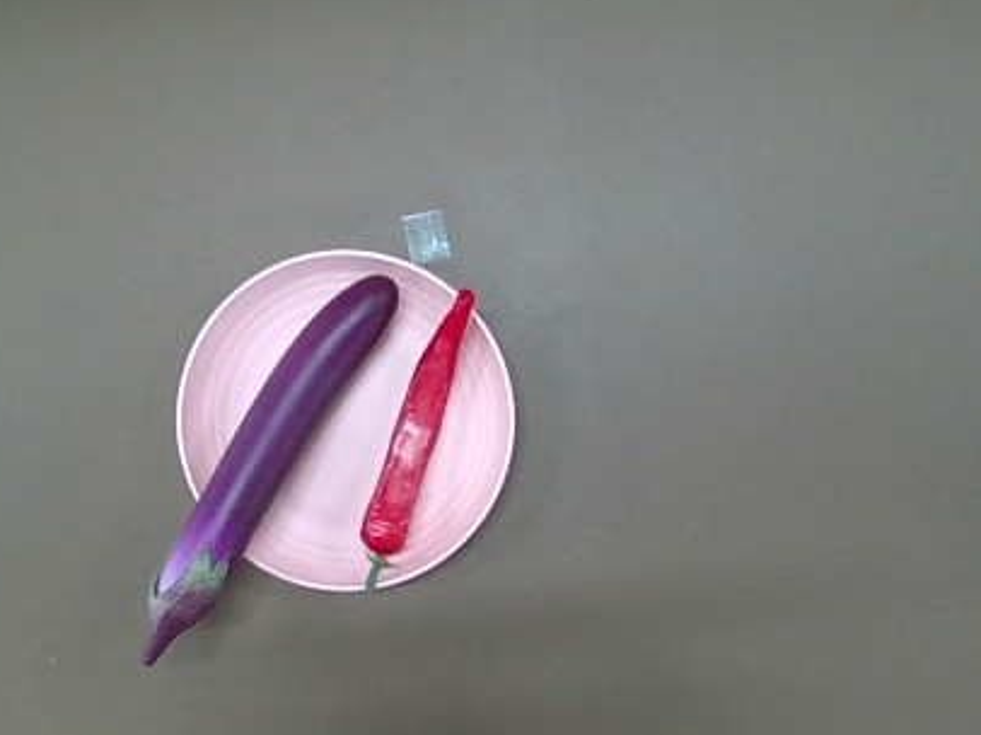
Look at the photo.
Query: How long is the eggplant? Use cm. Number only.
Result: 23.6
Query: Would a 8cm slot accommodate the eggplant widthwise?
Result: yes
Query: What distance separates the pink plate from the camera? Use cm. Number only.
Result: 55.4
